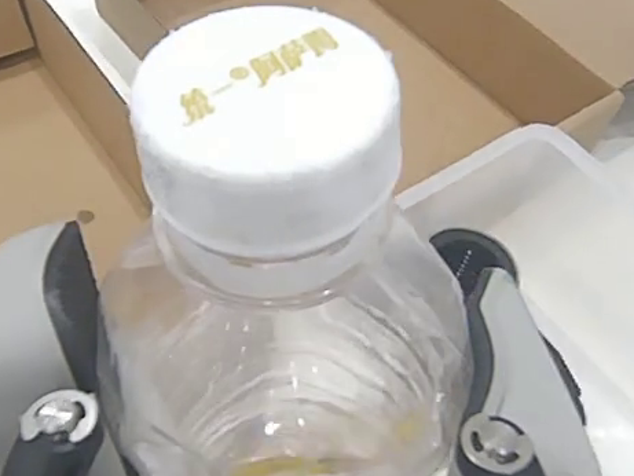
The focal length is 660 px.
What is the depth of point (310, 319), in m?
0.10
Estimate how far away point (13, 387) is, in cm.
10.1
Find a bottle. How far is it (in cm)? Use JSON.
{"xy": [286, 336], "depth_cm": 9.9}
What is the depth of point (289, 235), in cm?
8.4
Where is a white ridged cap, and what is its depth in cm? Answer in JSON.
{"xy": [261, 113], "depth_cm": 8.2}
